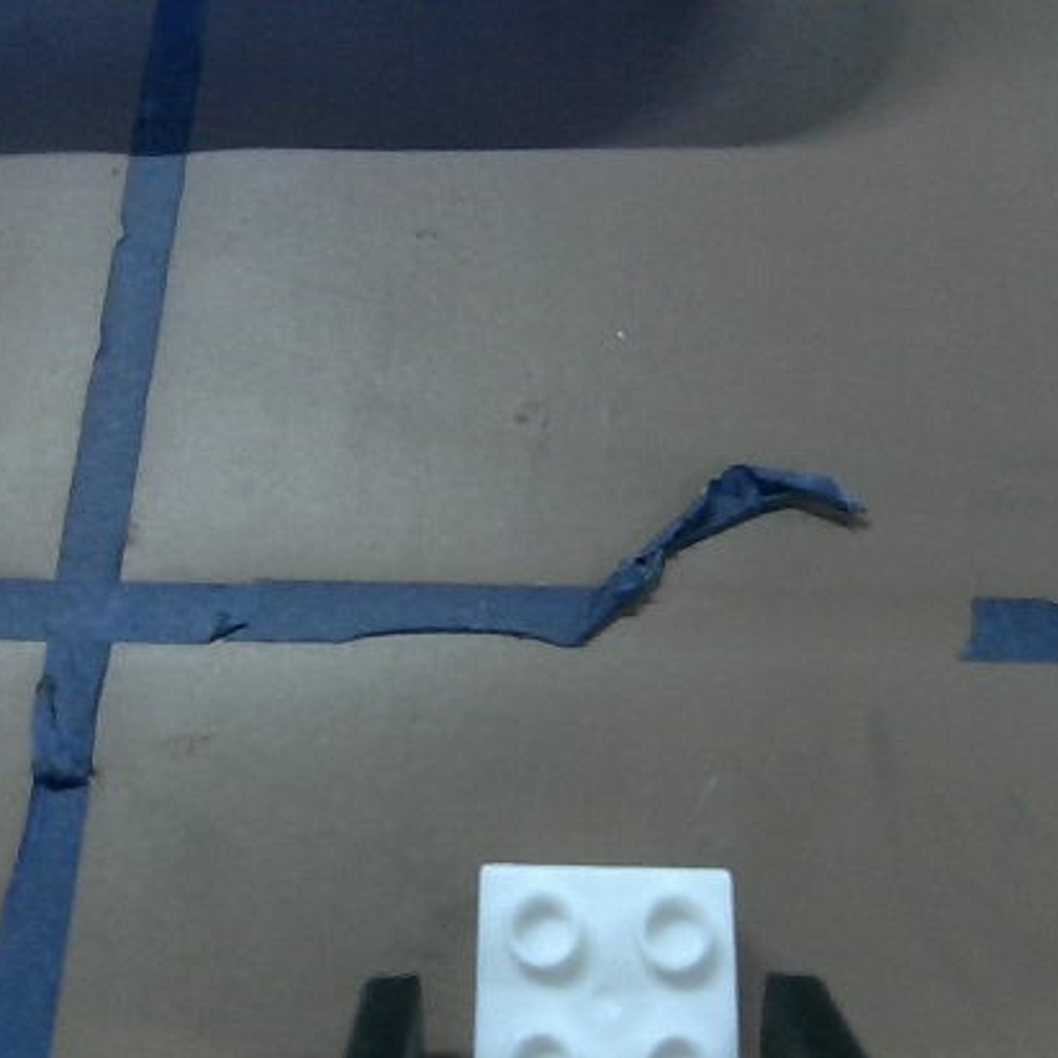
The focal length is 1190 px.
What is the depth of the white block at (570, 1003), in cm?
14.4
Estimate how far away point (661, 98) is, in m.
0.216
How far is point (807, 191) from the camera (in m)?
0.210
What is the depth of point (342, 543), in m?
0.189
